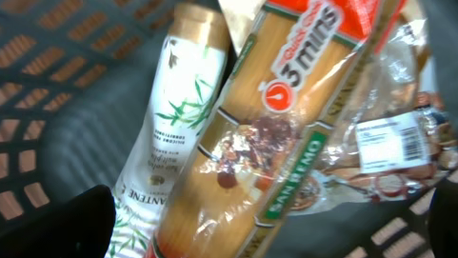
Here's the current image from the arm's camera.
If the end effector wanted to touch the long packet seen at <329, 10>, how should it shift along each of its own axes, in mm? Using the gripper's own axes, the move from the fingertips to the long packet seen at <329, 10> is 38 millimeters to the right, 36 millimeters up and 116 millimeters forward.
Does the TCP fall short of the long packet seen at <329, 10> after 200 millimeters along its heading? no
